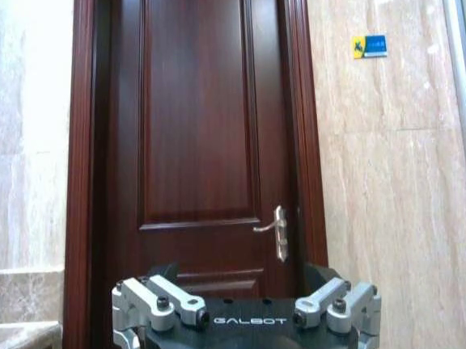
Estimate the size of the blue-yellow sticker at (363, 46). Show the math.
Real size ≈ 12.0 cm
Endpoints: (352, 48), (385, 45)
Size in the image = √((385 - 352)² + (48 - 45)²) = 33 px
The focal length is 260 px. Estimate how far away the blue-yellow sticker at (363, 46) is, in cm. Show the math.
Depth = focal length × real size / size in the image = 260 × 12.0 / 33 = 94.5 cm
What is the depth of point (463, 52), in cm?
90.4
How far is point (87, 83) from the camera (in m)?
0.883
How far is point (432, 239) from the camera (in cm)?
84.8
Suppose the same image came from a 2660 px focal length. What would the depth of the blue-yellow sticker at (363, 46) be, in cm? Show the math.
Depth = focal length × real size / size in the image = 2660 × 12.0 / 33 = 967.3 cm
